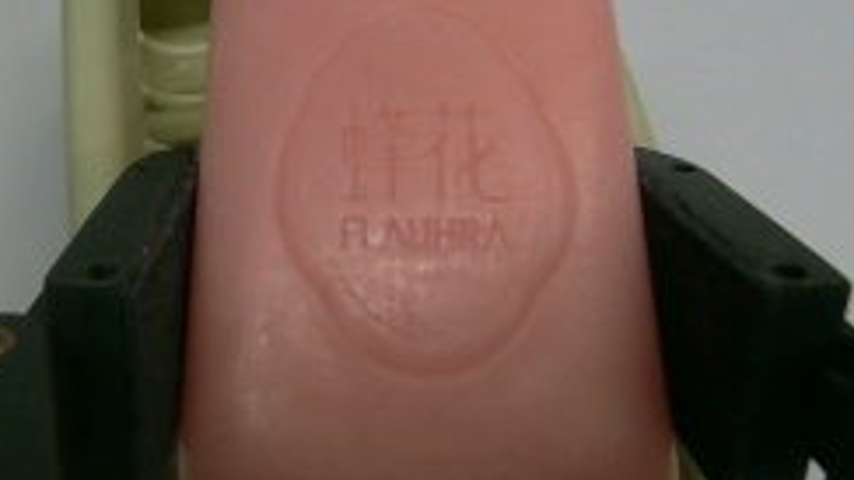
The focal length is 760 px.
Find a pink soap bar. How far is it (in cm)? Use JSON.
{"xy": [425, 415], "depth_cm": 7.5}
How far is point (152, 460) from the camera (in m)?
0.07
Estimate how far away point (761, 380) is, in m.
0.07
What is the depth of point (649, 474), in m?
0.08
